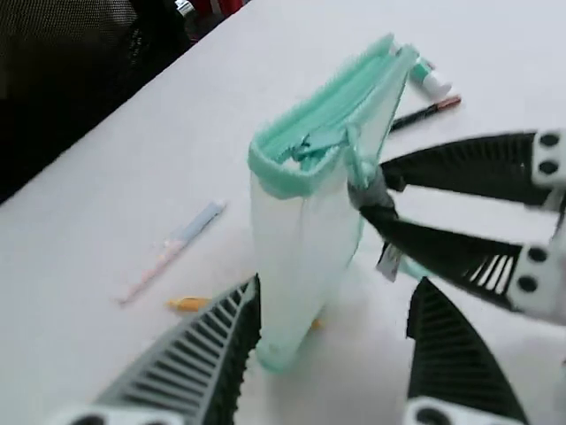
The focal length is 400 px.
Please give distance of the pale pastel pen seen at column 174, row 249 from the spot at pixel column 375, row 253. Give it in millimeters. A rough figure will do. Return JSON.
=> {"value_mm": 197}
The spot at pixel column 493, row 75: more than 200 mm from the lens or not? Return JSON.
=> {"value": true}
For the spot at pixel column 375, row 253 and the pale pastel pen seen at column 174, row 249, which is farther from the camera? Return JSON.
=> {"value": "pale pastel pen seen at column 174, row 249"}
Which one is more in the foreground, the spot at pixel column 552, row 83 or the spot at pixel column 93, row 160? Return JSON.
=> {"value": "spot at pixel column 552, row 83"}
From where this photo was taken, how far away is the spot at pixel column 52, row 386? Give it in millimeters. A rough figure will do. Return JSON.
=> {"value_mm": 383}
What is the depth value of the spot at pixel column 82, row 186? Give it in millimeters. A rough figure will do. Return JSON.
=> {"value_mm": 468}
